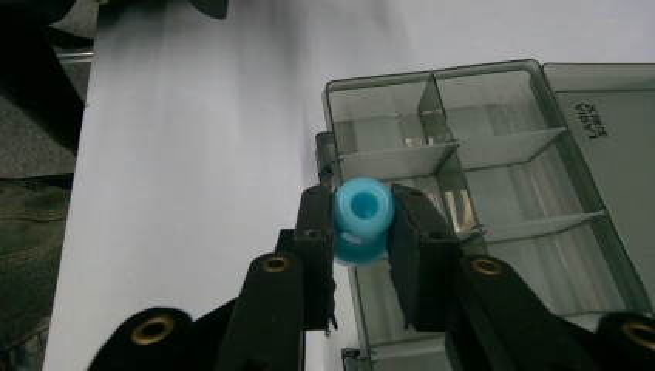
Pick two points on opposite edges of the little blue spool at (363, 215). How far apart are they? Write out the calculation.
Real size ≈ 2.3 cm
Edges: (363, 178), (363, 263)
Size in the image = 263 − 178 = 85 px
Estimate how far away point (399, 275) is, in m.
0.078
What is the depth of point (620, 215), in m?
0.200
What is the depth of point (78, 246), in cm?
20.5
